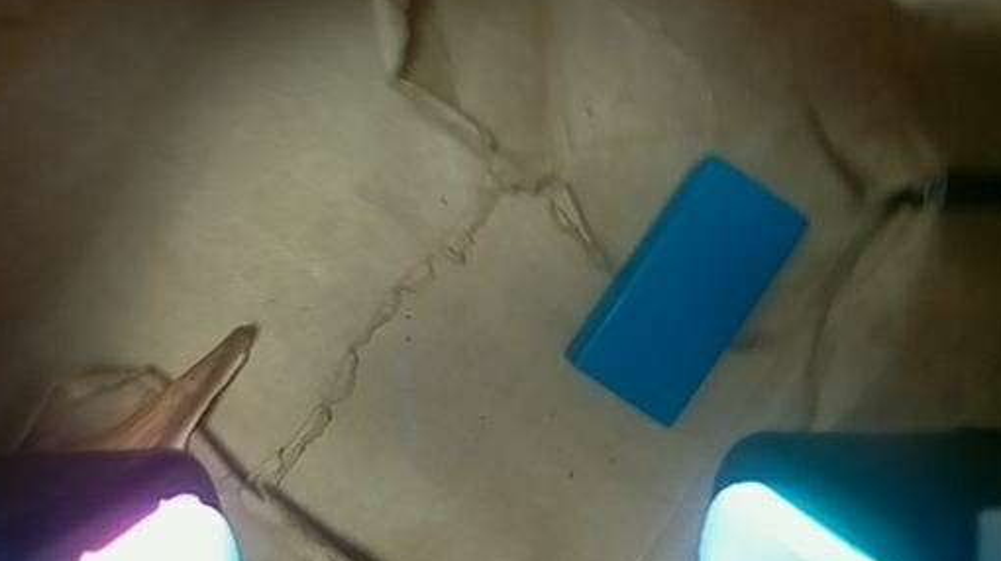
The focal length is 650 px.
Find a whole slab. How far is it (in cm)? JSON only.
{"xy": [689, 289], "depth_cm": 15.2}
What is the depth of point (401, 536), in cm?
16.5
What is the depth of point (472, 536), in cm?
16.6
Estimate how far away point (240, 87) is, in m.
0.164
